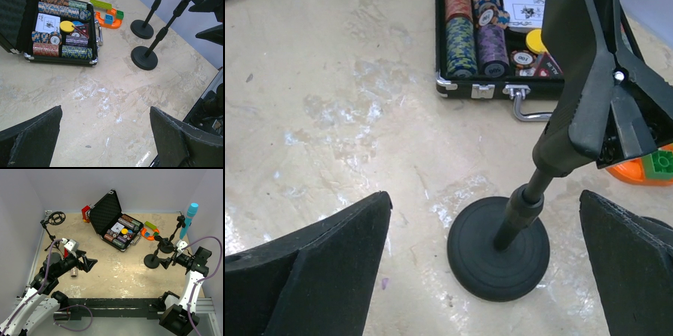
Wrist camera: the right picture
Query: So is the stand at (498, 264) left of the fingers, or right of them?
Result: right
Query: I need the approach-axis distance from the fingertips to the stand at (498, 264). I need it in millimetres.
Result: 68
